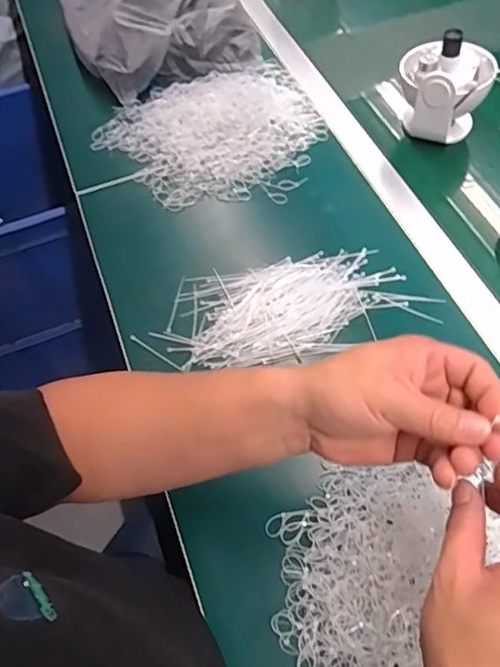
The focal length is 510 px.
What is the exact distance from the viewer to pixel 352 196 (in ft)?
2.070

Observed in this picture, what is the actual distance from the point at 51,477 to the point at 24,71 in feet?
4.049

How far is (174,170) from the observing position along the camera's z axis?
2.308 ft

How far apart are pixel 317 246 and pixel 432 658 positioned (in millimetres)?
444

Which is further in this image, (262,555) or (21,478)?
(262,555)

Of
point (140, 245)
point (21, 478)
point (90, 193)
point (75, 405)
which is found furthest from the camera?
point (90, 193)

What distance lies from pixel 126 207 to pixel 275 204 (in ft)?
0.613

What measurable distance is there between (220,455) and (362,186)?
16.60 inches

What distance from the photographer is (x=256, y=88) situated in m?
0.775

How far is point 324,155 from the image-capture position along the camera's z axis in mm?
690

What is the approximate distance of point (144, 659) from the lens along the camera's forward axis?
298 mm

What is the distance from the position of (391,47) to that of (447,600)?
0.860 metres

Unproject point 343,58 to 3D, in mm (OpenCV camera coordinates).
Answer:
(156, -443, 869)

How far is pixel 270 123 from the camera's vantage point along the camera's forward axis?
72.3 centimetres

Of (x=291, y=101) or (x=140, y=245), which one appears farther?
(x=291, y=101)

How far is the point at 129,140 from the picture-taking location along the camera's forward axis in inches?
29.43

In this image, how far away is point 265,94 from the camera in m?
0.762

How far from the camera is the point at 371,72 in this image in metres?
0.856

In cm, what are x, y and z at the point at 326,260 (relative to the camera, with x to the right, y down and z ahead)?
(8.9, -8.2, 58.7)

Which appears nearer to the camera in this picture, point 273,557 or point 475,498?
point 475,498

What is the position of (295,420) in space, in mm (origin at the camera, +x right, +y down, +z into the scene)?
(30, 56, 322)

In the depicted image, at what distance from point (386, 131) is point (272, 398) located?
57.6 cm

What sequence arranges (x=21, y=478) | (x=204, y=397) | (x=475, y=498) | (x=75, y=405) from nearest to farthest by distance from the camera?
(x=475, y=498) < (x=21, y=478) < (x=204, y=397) < (x=75, y=405)
